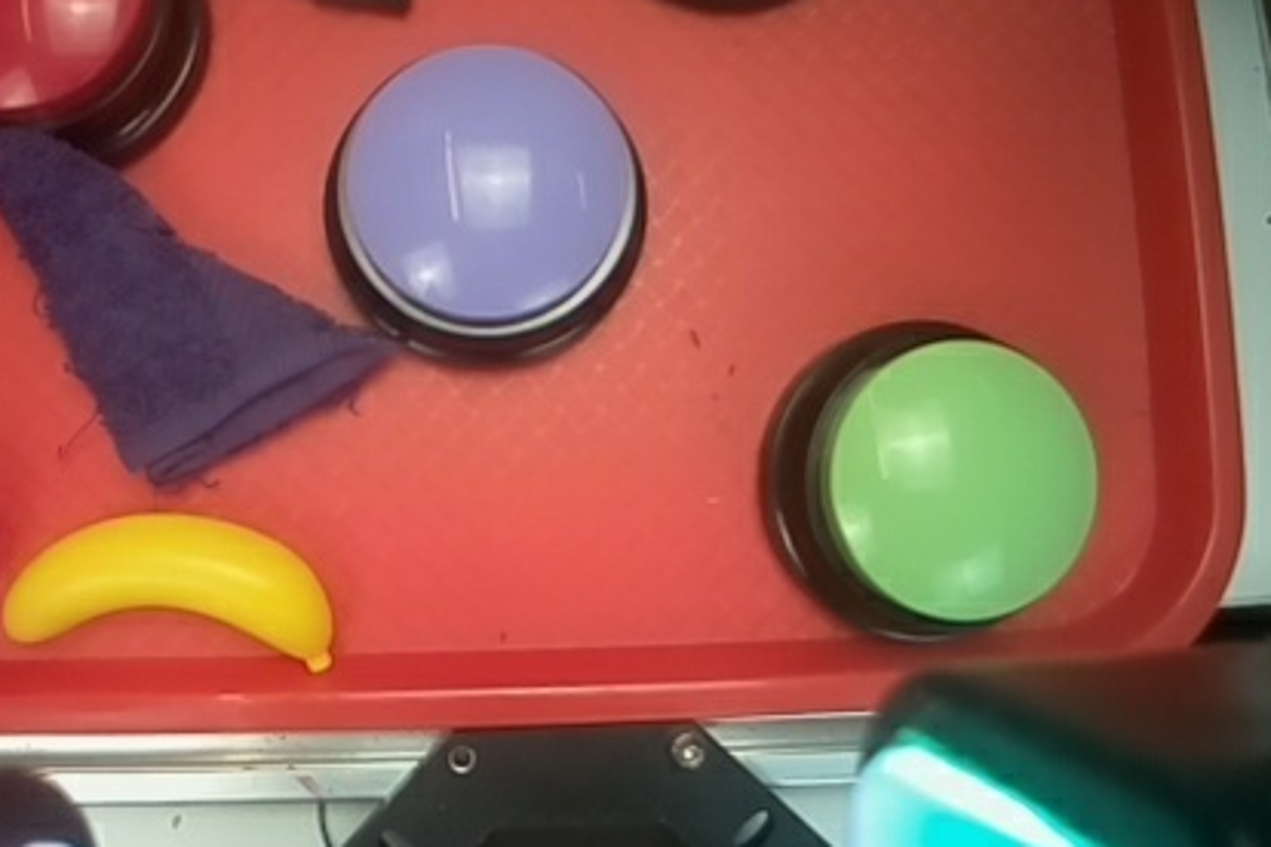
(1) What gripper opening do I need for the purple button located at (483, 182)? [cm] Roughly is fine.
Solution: Something like 8 centimeters.
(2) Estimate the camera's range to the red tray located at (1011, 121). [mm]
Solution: 294 millimeters or so.
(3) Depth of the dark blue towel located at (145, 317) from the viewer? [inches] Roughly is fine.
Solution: Approximately 11 inches.
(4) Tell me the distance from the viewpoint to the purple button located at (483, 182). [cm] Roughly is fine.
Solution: 25 centimeters.
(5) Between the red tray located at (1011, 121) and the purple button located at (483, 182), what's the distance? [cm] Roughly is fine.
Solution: Best guess: 17 centimeters.
